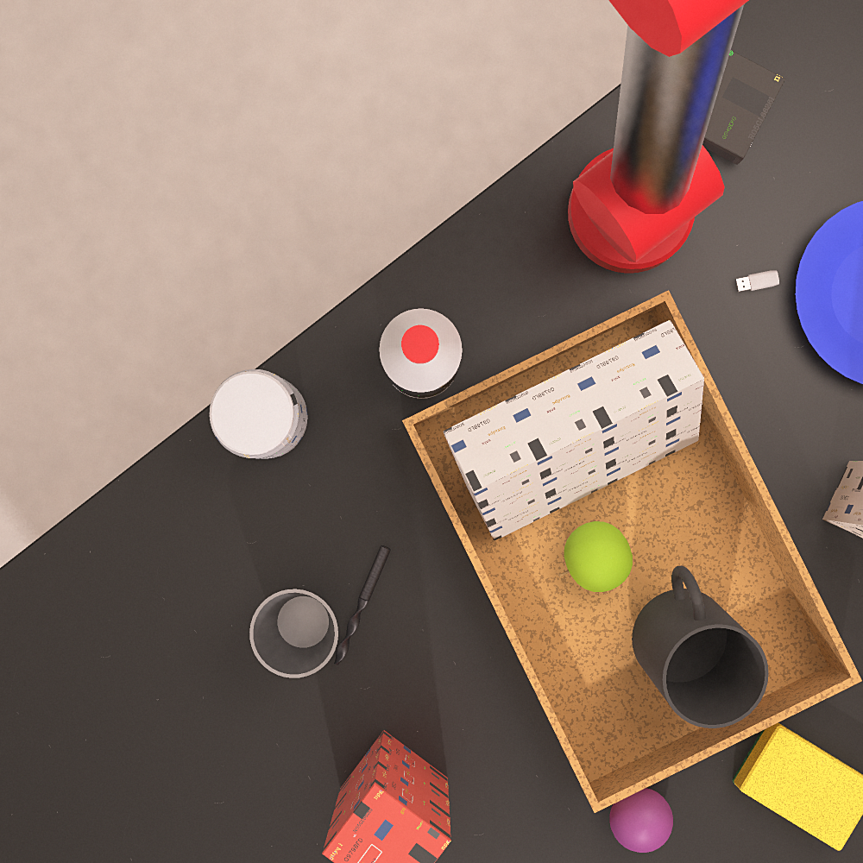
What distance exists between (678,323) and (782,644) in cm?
31.7

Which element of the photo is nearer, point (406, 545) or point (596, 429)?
point (596, 429)

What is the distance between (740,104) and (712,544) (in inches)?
15.87

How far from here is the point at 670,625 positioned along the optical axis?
46.39 inches

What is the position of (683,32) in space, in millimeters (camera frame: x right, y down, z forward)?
(132, -209, 727)

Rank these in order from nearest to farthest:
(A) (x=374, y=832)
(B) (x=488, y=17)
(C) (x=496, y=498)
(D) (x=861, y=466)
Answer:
(A) (x=374, y=832)
(C) (x=496, y=498)
(D) (x=861, y=466)
(B) (x=488, y=17)

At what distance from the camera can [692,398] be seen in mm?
1151

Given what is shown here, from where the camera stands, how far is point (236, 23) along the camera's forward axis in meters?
2.245

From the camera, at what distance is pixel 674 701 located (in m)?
1.192

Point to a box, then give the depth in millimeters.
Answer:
(580, 430), 1122 millimeters

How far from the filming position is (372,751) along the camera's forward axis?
1.246 meters

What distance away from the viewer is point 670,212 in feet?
3.757

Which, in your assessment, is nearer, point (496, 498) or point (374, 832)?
point (374, 832)

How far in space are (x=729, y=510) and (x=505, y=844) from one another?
37.1 cm

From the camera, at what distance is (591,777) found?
4.198 ft

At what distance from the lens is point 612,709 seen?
128.1 cm

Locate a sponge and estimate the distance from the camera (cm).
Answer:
(803, 784), 124.6 cm

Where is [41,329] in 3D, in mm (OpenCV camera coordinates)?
(-627, -164, 2234)

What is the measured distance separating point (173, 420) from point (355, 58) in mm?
654
